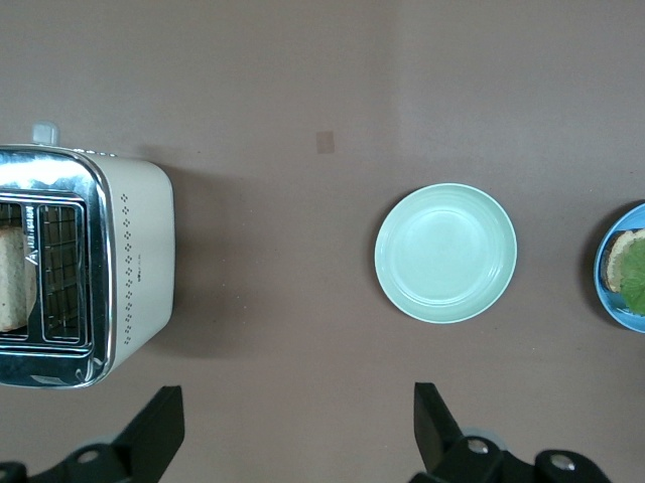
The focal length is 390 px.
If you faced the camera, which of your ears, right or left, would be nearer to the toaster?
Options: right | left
right
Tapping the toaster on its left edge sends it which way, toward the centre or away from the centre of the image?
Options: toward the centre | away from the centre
toward the centre
